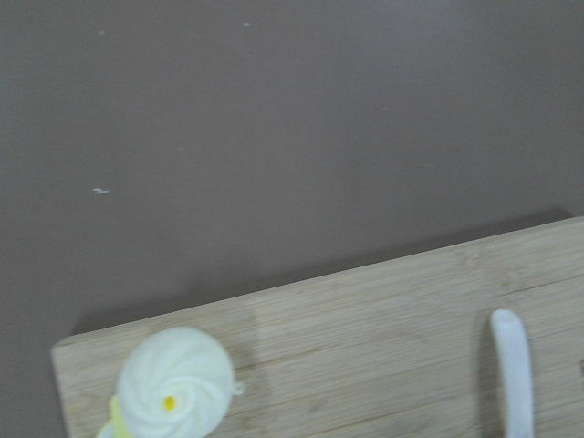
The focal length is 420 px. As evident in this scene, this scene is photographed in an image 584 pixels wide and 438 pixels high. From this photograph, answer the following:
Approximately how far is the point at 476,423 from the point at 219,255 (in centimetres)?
18.7

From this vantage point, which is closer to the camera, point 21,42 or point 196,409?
point 196,409

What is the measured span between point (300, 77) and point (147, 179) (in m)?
0.114

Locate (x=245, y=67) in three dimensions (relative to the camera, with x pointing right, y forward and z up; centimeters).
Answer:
(-2.9, 26.4, 9.5)

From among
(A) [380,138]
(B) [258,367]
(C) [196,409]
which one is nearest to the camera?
(C) [196,409]

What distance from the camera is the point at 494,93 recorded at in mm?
276

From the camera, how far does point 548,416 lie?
0.853 ft

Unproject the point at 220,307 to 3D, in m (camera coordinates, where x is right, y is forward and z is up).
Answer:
(-0.042, 0.245, -0.049)

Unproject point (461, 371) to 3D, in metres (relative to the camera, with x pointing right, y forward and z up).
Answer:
(0.102, 0.256, -0.091)

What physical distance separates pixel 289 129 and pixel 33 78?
0.157 m

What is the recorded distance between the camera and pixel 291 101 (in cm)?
26.6

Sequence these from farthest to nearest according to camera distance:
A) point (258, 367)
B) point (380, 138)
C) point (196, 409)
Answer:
point (380, 138), point (258, 367), point (196, 409)

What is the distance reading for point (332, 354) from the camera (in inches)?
9.81

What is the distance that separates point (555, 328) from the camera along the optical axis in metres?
0.261

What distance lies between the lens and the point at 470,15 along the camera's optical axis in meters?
0.275

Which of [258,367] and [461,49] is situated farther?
[461,49]

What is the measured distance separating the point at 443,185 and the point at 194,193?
15.7 centimetres

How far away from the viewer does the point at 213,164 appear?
0.261 meters

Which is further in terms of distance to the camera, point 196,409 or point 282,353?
point 282,353

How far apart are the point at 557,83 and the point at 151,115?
0.263 m

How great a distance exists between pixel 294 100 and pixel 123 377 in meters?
0.184

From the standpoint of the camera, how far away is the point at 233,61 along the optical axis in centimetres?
26.3

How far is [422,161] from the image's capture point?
27.2 centimetres
